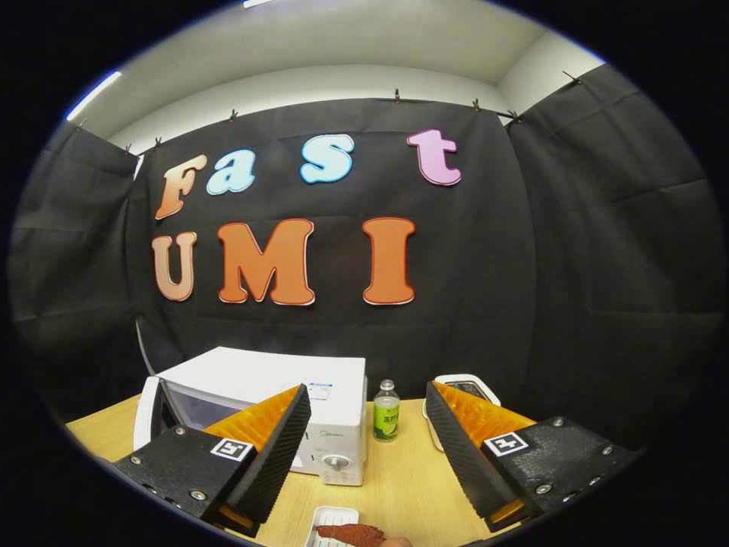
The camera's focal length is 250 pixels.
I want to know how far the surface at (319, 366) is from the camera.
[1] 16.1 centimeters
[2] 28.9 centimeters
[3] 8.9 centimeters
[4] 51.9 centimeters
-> 4
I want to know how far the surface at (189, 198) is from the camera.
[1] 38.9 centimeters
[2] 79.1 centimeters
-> 2
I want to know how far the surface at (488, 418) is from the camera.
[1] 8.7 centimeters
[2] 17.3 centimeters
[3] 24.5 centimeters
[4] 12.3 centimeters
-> 1
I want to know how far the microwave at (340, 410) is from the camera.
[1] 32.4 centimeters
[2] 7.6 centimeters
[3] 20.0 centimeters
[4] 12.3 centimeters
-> 1
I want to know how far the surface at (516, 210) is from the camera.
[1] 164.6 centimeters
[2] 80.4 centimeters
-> 2
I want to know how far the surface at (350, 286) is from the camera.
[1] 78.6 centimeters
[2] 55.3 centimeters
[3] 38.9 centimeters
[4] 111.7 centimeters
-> 1
